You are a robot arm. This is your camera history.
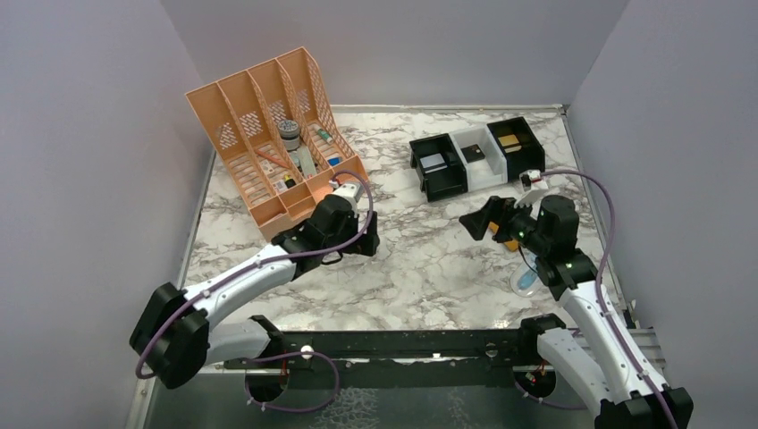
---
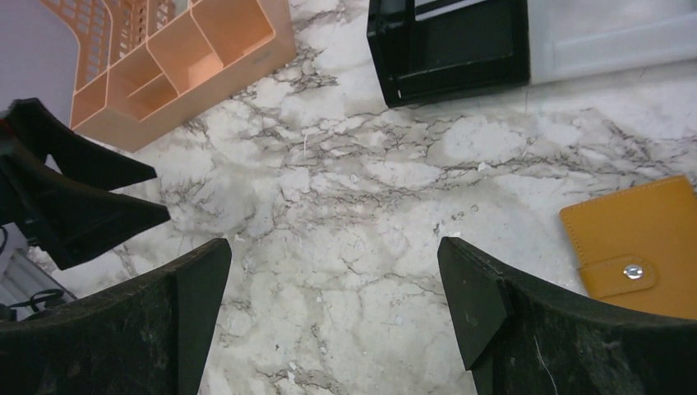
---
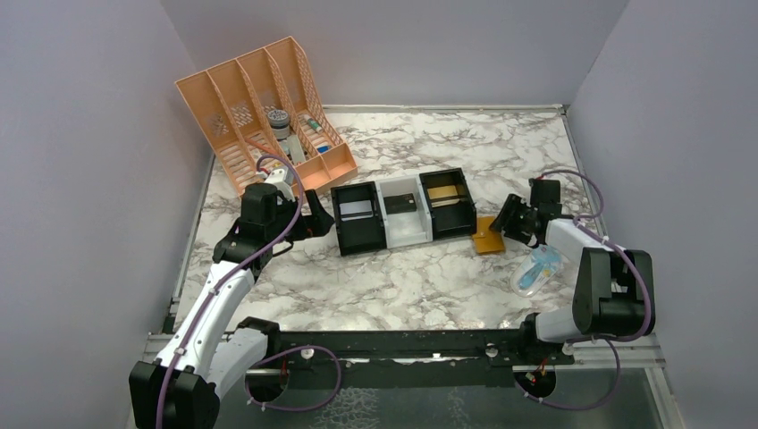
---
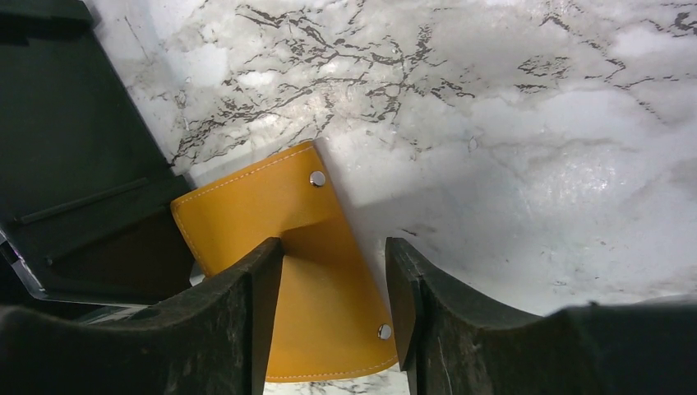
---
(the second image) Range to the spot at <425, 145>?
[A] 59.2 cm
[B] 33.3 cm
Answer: [B]
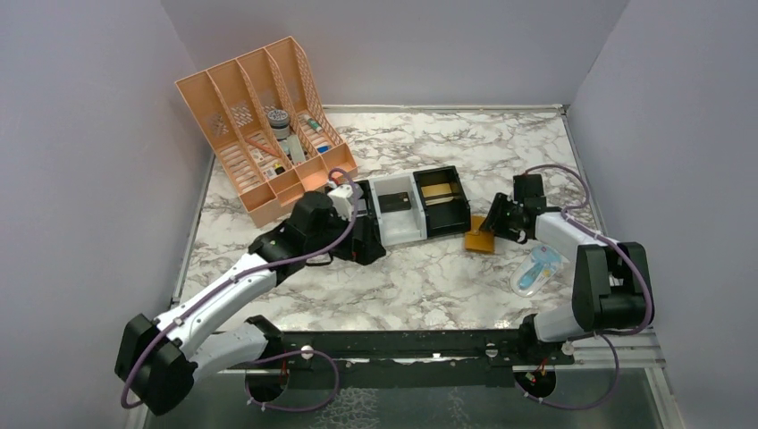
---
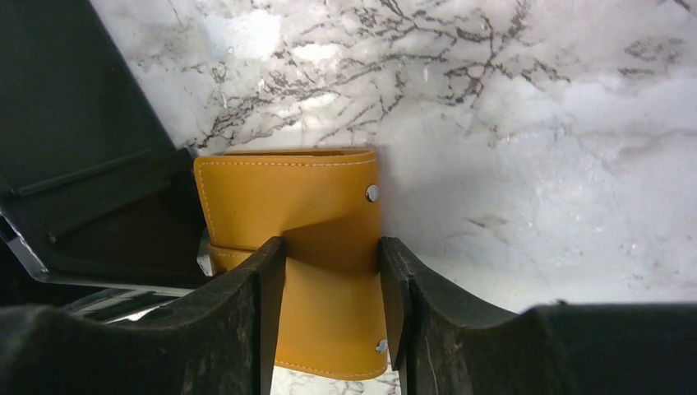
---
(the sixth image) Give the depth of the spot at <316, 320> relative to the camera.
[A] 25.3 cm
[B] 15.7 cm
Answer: [B]
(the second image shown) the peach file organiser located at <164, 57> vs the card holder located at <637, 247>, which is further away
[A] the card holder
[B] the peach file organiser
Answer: [B]
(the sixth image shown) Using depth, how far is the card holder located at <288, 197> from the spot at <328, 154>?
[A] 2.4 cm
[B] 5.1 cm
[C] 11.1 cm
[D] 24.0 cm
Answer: [A]
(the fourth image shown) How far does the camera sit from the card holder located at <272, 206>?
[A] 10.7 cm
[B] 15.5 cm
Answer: [B]
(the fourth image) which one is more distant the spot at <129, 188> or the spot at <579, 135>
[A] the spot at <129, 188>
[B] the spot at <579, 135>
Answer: [A]
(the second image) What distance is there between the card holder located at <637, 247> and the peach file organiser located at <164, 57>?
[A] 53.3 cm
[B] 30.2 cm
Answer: [A]
